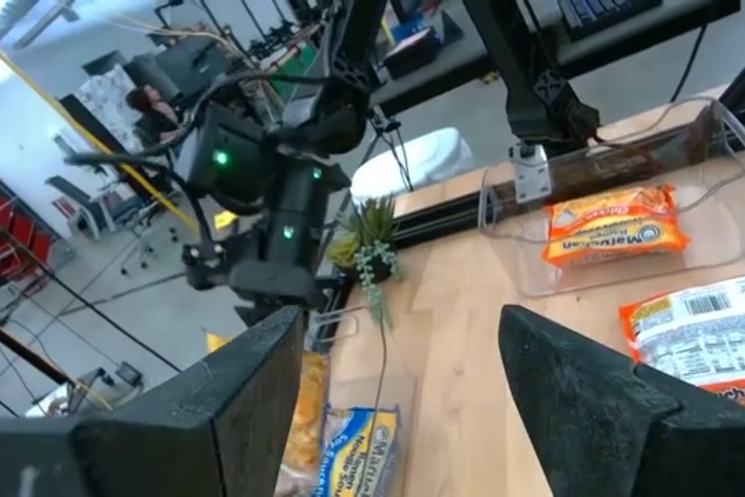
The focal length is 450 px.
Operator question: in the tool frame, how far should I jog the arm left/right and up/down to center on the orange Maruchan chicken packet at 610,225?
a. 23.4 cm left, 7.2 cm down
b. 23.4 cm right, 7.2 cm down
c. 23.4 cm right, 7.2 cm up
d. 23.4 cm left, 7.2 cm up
b
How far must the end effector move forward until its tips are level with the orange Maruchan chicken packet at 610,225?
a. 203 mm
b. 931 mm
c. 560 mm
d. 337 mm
d
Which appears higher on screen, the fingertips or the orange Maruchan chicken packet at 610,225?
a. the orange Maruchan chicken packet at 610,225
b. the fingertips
a
